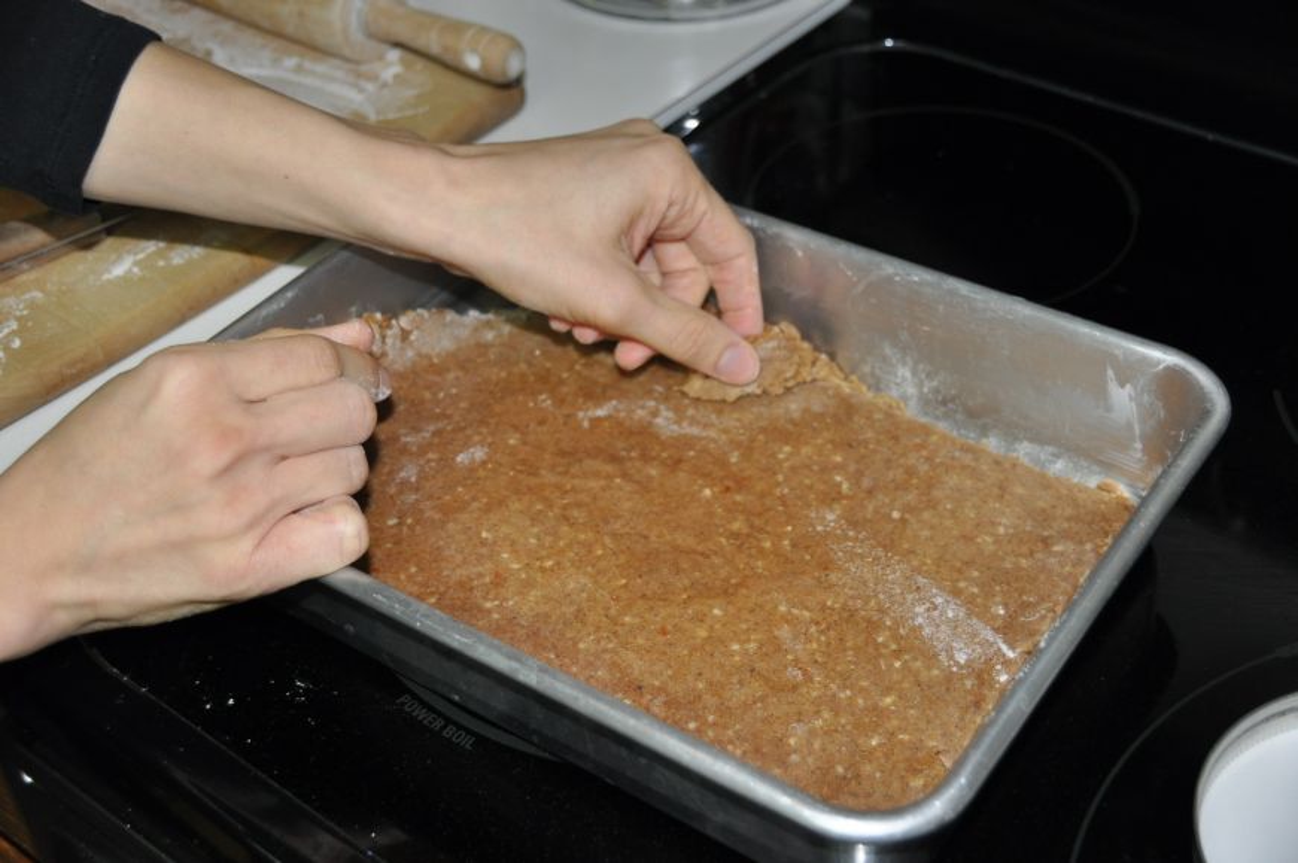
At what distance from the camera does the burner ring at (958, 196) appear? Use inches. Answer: Around 37.1 in
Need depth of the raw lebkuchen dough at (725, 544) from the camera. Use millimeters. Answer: Around 773 mm
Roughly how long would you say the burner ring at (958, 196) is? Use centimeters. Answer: Around 17.3 cm
